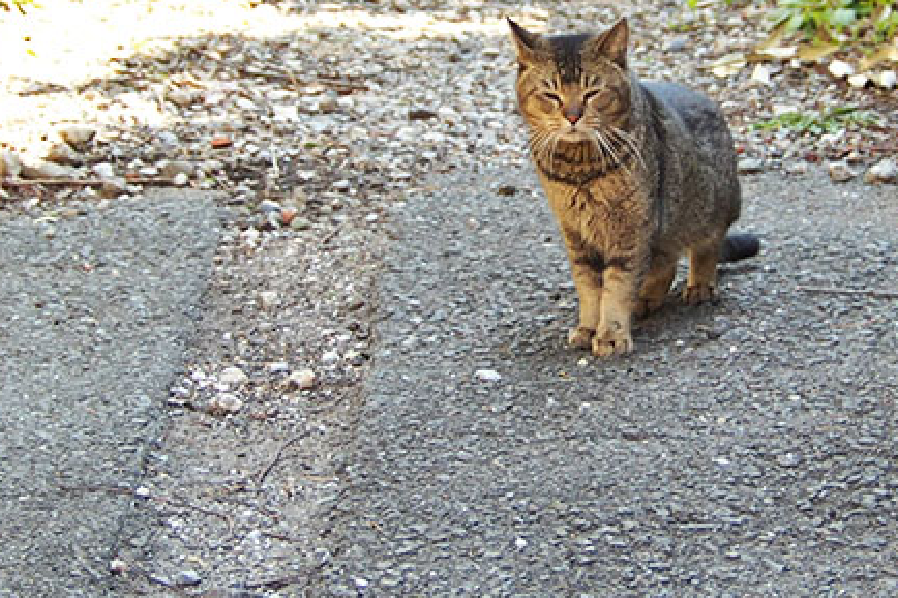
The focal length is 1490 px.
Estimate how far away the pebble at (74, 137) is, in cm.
521.9
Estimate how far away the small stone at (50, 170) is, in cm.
500.8
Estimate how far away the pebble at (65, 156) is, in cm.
510.5
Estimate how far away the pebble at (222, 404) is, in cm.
386.3
